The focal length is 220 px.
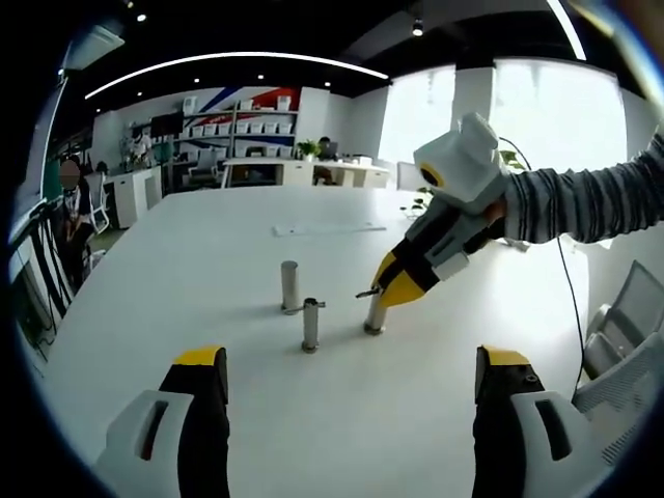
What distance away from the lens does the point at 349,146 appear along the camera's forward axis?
531.4cm

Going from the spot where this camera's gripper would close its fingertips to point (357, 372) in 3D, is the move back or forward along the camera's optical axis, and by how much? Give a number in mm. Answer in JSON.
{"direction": "forward", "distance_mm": 77}

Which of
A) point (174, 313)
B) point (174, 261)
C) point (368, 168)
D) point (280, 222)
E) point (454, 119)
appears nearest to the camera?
point (174, 313)

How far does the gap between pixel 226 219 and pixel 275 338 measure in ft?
1.403

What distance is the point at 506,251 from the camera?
1.947ft

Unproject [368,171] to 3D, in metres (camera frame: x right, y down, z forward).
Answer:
(0.356, -1.284, 3.274)

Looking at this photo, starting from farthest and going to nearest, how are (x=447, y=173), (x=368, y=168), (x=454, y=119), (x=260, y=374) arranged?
(x=368, y=168) → (x=454, y=119) → (x=260, y=374) → (x=447, y=173)

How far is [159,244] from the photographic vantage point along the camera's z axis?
1.144ft

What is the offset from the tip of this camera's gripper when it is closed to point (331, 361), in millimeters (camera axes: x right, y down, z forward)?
(-18, 50, 86)

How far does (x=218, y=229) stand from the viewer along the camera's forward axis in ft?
1.489

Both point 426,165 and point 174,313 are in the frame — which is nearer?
point 426,165

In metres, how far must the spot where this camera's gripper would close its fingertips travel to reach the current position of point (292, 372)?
0.102

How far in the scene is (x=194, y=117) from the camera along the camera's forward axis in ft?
11.716

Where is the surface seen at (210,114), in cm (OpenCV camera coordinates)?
(-322.1, -329.1, 368.3)

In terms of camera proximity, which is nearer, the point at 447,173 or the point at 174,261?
the point at 447,173

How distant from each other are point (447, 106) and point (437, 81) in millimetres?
590

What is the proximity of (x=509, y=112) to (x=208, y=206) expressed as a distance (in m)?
3.017

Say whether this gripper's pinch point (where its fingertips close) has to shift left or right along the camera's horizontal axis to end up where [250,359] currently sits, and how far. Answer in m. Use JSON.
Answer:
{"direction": "left", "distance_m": 0.098}

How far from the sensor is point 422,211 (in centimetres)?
85.5

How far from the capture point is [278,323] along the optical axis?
23.9 cm

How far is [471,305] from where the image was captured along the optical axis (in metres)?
0.311

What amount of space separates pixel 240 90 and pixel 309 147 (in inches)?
129.50

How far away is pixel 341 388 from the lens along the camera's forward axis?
0.174 metres

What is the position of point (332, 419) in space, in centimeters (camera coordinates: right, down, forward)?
(-1.1, 13.7, 14.4)

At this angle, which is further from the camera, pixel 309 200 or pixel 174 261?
pixel 309 200

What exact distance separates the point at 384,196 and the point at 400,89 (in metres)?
3.872

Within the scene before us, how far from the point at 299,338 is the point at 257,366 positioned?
0.058 m
